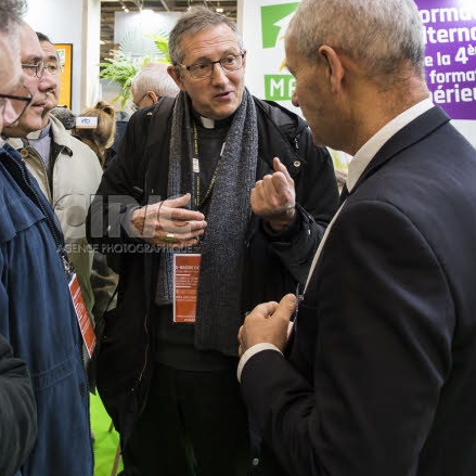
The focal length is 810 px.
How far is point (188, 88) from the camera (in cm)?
167.5
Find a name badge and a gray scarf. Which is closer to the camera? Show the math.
Name badge: pixel (82, 314), depth ≈ 143.8 cm
Gray scarf: pixel (219, 226), depth ≈ 159.0 cm
Depths: 143.8 < 159.0
Answer: name badge
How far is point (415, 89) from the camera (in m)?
1.111
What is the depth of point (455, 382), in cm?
103.6
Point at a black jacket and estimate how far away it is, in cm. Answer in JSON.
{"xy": [141, 265], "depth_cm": 165.7}
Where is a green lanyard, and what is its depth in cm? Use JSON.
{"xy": [198, 178], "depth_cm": 164.7}
